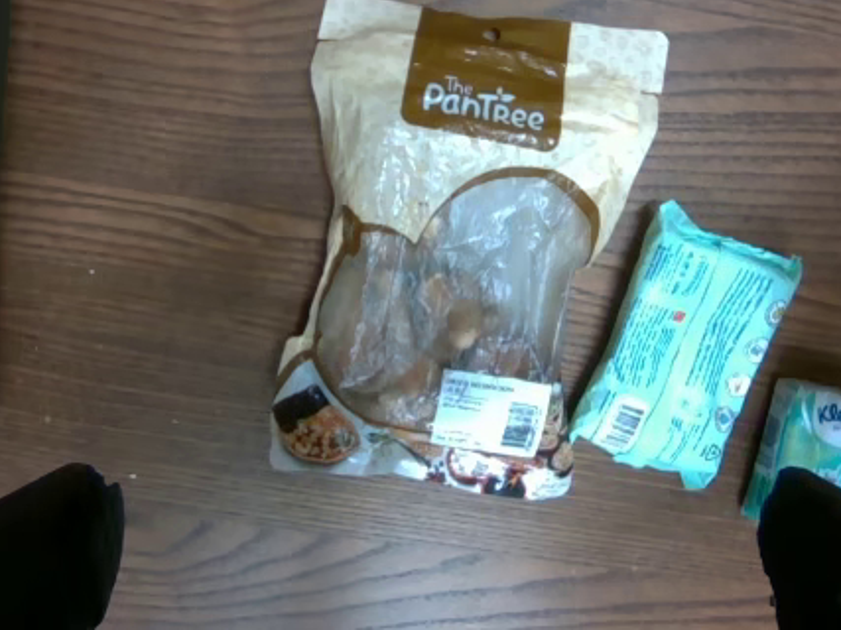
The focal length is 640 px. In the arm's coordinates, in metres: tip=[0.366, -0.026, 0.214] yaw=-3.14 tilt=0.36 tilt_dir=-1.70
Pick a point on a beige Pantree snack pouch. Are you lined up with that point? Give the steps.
Beige Pantree snack pouch: at (489, 115)
Spot straight below the gripper: (397, 307)
Offset right in the image ≈ 0.039 m
Offset up in the image ≈ 0.085 m
Image right, in the arm's axes = (cos(yaw), sin(yaw)) = (cos(-3.14), sin(-3.14)) = (-1.000, -0.002)
Image up, in the arm's axes = (-sin(yaw), cos(yaw)) = (0.002, -1.000)
Move = offset right · image right + offset up · image up = 0.039 · (-1.000, -0.002) + 0.085 · (0.002, -1.000) = (-0.039, -0.085) m
Target = tip + move = (0.366, -0.026) + (-0.039, -0.085) = (0.327, -0.111) m
Distance to move = √((-0.039)² + (-0.085)²) = 0.094 m
Lined up (within 0.02 m)? 0.094 ≥ 0.02, so no
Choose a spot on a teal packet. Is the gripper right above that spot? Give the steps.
Teal packet: at (713, 286)
Spot straight below the gripper: (397, 307)
Offset right in the image ≈ 0.145 m
Offset up in the image ≈ 0.011 m
Image right, in the arm's axes = (cos(yaw), sin(yaw)) = (cos(-3.14), sin(-3.14)) = (-1.000, -0.002)
Image up, in the arm's axes = (-sin(yaw), cos(yaw)) = (0.002, -1.000)
Move = offset right · image right + offset up · image up = 0.145 · (-1.000, -0.002) + 0.011 · (0.002, -1.000) = (-0.145, -0.011) m
Target = tip + move = (0.366, -0.026) + (-0.145, -0.011) = (0.221, -0.037) m
Distance to move = √((-0.145)² + (-0.011)²) = 0.145 m
Lined up (within 0.02 m)? 0.145 ≥ 0.02, so no
